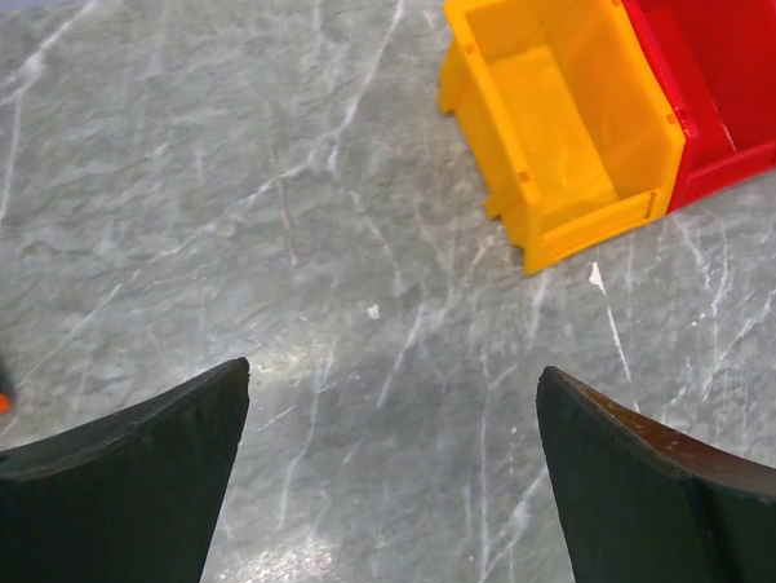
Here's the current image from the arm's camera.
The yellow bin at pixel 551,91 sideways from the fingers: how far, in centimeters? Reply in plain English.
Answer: Taken left-right from the claw, the yellow bin at pixel 551,91 is located 11.6 cm to the right.
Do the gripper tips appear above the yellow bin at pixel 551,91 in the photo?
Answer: No.
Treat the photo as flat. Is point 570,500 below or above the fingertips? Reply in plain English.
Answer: In the photo, point 570,500 is below the fingertips.
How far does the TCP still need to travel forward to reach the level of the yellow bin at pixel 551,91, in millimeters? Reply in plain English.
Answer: Along the tool axis, the yellow bin at pixel 551,91 sits beyond the tool tip by 319 mm.
